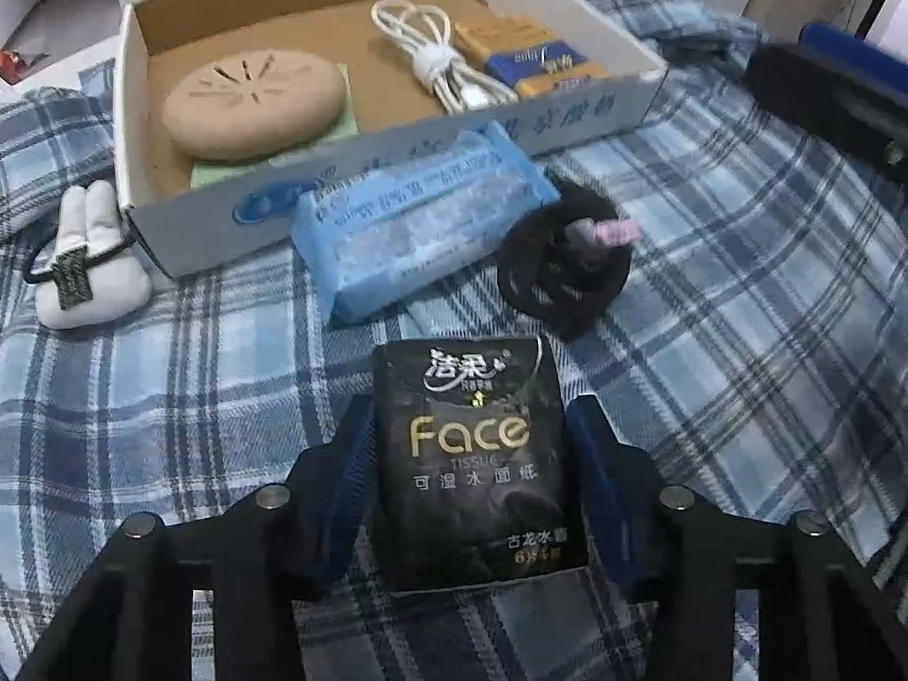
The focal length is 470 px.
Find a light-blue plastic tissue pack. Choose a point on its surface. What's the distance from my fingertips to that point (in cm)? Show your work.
Where the fingertips would meet: pixel (473, 407), depth ≈ 13.1 cm
Light-blue plastic tissue pack: pixel (374, 238), depth ≈ 13.2 cm
Forward = object depth − fingertip depth = 13.2 − 13.1 = 0.1 cm
Right of the fingertips ≈ -2.8 cm
Down from the fingertips ≈ -4.8 cm
Straight-line distance = √(forward² + right² + down²) = √(0.1² + (-2.8)² + (-4.8)²) = 5.6 cm
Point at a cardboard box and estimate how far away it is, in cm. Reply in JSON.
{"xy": [314, 5], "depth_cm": 25.3}
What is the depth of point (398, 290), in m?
0.139
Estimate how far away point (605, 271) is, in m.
0.150
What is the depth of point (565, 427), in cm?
11.4
